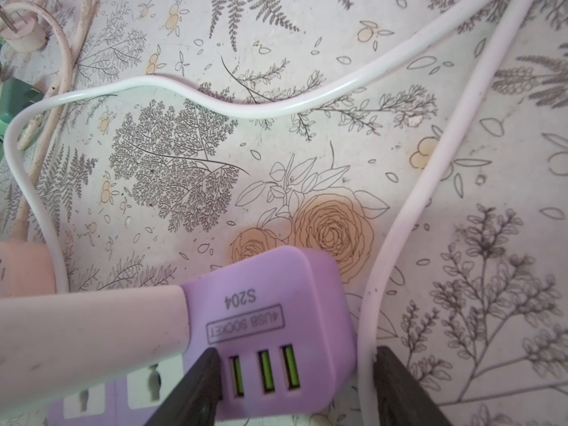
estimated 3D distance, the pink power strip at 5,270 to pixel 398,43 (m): 0.281
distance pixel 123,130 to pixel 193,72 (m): 0.074
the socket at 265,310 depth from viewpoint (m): 0.091
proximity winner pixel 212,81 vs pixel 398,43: pixel 398,43
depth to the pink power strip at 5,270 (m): 0.195
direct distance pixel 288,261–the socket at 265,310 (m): 0.018
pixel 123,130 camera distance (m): 0.209
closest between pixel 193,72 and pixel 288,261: pixel 288,261
